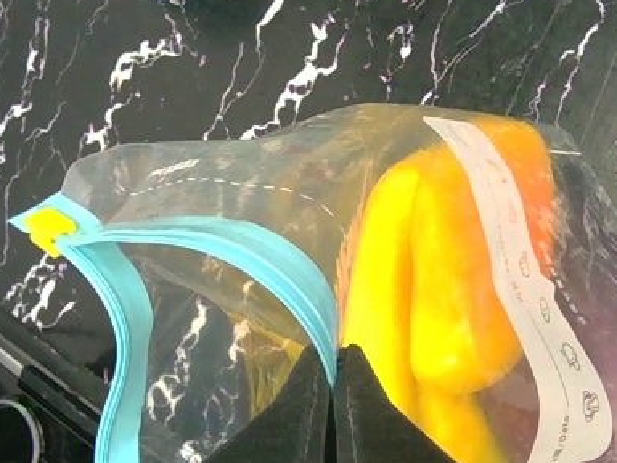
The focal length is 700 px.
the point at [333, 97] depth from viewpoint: 0.414 metres
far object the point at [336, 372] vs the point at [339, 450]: the point at [336, 372]
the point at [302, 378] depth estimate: 0.121 metres
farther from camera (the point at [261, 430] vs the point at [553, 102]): the point at [553, 102]
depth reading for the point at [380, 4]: 0.402 metres
